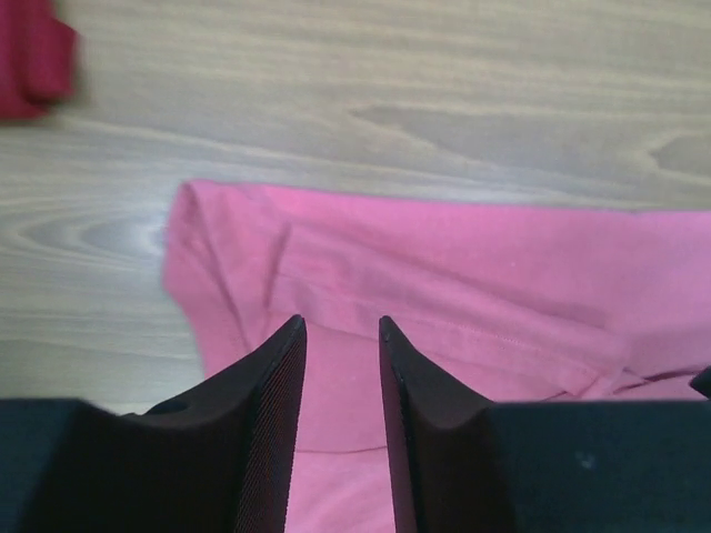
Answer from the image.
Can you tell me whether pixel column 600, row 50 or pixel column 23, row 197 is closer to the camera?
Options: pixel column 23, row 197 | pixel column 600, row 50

pixel column 23, row 197

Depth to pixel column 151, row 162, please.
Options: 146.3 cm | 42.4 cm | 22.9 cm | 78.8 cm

22.9 cm

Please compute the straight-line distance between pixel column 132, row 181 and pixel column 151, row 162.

1.4 cm

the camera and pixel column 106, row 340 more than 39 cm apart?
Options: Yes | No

No

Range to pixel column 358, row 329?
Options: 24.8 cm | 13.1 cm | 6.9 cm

24.8 cm

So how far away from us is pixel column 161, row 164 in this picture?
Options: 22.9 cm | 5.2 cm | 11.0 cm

22.9 cm

